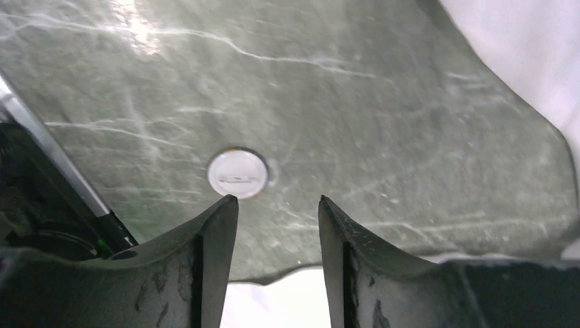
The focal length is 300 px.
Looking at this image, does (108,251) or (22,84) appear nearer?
(22,84)

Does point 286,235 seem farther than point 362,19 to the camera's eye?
Yes

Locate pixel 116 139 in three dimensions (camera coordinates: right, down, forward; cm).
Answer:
(-11.0, -1.7, 18.7)

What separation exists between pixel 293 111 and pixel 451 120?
4.57 inches

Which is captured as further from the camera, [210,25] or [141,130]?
[141,130]

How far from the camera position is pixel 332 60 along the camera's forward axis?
0.179 meters

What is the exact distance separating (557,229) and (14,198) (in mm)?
467

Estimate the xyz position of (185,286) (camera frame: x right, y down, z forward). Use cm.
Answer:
(-2.7, 3.1, 7.5)

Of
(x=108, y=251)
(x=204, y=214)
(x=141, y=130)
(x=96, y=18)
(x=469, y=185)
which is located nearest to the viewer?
(x=204, y=214)

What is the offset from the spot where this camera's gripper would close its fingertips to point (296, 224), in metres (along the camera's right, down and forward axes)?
(0.012, 0.031, 0.097)

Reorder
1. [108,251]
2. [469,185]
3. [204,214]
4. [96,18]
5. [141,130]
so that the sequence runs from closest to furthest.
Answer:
[204,214], [96,18], [141,130], [108,251], [469,185]

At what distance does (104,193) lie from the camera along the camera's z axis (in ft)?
0.679

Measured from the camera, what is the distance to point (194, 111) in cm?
18.4

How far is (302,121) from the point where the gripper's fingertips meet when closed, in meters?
0.069

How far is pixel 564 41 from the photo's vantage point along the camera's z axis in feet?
0.595

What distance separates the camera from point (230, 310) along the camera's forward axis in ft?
0.941

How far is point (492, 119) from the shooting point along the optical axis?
8.50 inches

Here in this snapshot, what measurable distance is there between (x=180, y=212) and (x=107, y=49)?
12.0 centimetres

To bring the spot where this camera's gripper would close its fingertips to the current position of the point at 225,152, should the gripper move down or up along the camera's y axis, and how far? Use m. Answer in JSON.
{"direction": "up", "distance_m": 0.026}

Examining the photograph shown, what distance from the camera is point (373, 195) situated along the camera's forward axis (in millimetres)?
240

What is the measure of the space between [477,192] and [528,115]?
0.072 meters

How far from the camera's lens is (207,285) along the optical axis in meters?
0.095

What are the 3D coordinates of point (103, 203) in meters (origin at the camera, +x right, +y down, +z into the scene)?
(-0.134, 0.028, 0.211)

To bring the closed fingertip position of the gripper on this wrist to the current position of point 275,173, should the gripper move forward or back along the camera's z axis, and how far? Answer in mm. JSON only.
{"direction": "forward", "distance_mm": 67}

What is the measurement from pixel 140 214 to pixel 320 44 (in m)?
0.176

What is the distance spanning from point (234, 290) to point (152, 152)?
0.151 metres

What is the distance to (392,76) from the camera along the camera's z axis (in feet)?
0.619
